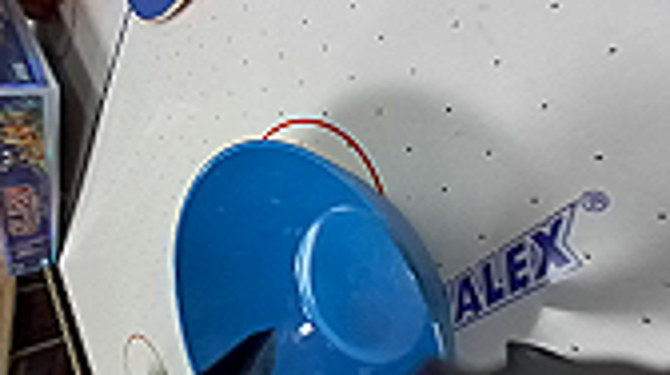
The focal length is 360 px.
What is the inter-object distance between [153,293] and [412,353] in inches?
12.04

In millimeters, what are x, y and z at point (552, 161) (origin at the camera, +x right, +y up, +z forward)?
(79, 9, 131)

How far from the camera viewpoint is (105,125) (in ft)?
1.390

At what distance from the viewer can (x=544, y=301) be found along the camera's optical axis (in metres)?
0.138

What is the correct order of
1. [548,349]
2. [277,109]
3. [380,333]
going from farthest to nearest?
[277,109] → [380,333] → [548,349]

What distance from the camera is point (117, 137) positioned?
40.3cm

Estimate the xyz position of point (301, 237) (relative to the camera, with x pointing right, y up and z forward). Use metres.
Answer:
(-0.020, -0.030, 0.214)

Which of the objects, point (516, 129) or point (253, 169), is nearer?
point (516, 129)

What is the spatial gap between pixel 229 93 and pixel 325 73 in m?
0.091

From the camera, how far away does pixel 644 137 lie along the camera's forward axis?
11.4 cm

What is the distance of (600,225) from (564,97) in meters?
0.046

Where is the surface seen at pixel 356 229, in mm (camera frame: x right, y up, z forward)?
(12, -23, 193)

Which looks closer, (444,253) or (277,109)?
(444,253)

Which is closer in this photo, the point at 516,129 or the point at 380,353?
the point at 516,129

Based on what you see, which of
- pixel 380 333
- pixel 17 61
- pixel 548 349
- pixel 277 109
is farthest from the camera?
pixel 17 61

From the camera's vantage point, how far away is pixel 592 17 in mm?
119

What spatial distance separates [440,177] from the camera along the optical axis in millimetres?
160

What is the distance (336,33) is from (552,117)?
0.111 meters

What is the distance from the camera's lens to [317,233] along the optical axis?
0.692ft

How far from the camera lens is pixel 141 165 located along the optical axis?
1.206 feet

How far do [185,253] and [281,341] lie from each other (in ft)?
0.252

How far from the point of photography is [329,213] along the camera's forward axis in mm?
202

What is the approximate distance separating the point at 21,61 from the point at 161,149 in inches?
7.35
